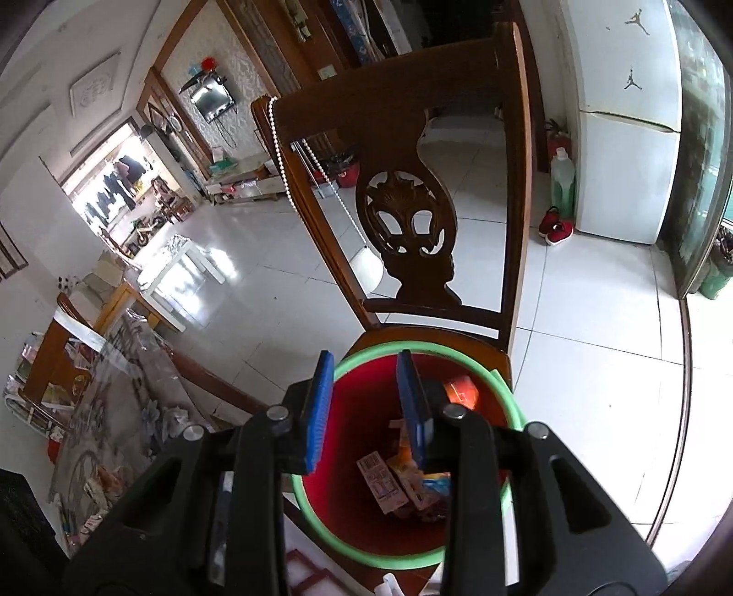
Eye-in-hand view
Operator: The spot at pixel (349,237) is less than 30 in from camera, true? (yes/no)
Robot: No.
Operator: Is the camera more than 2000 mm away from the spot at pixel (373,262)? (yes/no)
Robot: No.
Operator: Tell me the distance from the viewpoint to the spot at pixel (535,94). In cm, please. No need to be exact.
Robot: 107 cm.
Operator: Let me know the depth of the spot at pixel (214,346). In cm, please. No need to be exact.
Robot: 154 cm.
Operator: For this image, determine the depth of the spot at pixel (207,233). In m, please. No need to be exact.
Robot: 2.90 m.
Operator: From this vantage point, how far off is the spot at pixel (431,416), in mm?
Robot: 75 mm.
